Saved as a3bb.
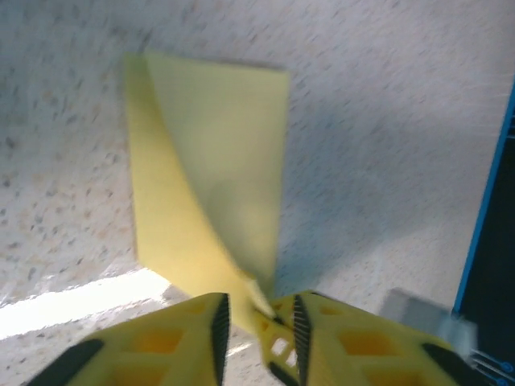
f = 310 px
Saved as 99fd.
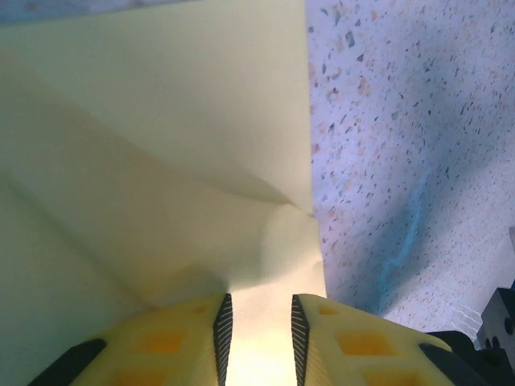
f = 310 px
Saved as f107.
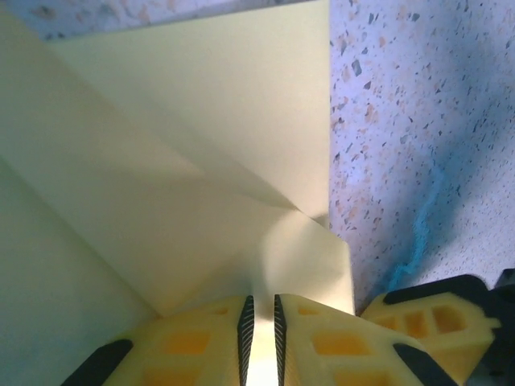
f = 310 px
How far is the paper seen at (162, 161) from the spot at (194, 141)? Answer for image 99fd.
0.009 m.
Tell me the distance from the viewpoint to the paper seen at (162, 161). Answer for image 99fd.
0.067 m.
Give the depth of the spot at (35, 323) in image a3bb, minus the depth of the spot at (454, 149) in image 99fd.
-0.034 m.
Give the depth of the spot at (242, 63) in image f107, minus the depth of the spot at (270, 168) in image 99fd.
-0.023 m.
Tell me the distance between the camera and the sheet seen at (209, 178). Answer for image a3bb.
0.169 m.
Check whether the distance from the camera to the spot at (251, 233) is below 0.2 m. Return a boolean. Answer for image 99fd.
True
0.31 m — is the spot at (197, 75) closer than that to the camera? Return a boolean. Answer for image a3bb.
True
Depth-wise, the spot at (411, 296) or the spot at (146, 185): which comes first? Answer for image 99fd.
The spot at (146, 185).
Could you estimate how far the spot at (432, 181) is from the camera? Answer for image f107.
0.139 m.
